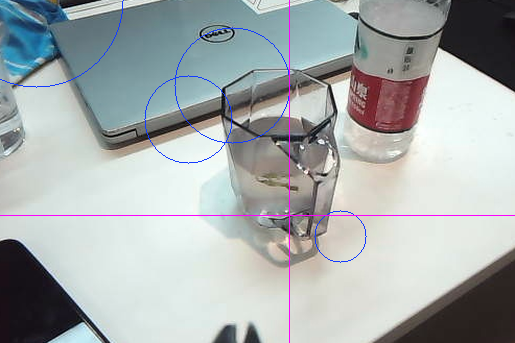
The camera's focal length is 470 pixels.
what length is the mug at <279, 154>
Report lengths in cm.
around 11.9 centimeters
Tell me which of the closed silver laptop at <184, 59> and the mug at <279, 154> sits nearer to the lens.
the mug
